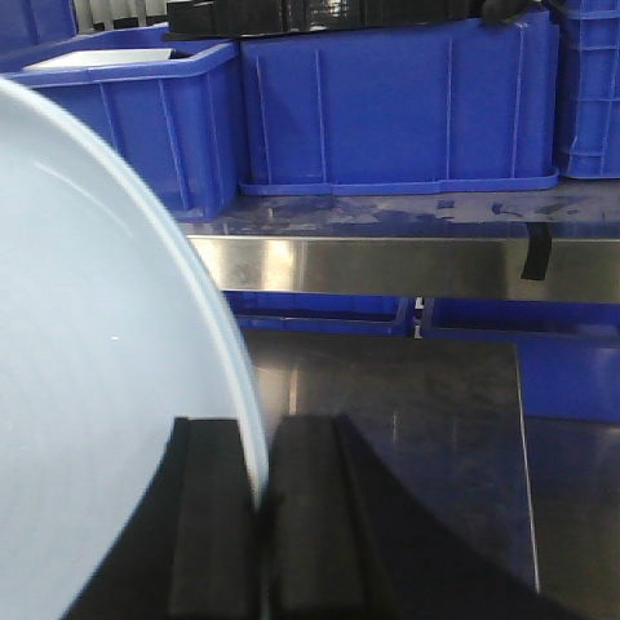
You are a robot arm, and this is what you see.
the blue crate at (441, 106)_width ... 17.0 cm.
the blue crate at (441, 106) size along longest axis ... 32.2 cm.
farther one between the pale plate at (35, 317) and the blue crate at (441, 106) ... The blue crate.
